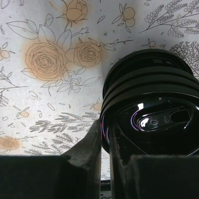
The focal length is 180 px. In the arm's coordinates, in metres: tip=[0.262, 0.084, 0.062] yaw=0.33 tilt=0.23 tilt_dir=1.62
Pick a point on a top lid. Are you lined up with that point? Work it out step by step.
Top lid: at (161, 120)
Spot straight below the gripper: (103, 85)
Gap right in the image ≈ 0.044 m
Gap up in the image ≈ 0.006 m (measured in the arm's xy plane; from this camera angle, the point appears below the landing spot)
Image right, in the arm's axes = (cos(yaw), sin(yaw)) = (cos(0.33), sin(0.33)) = (0.946, 0.324)
Image up, in the arm's axes = (-sin(yaw), cos(yaw)) = (-0.324, 0.946)
Move = gap right × image right + gap up × image up = 0.044 × (0.946, 0.324) + 0.006 × (-0.324, 0.946) = (0.040, 0.020) m
Goal = tip + move = (0.262, 0.084) + (0.040, 0.020) = (0.302, 0.104) m
Distance to move = √(0.040² + 0.020²) = 0.045 m
Lined up (within 0.02 m)? 0.045 ≥ 0.02, so no
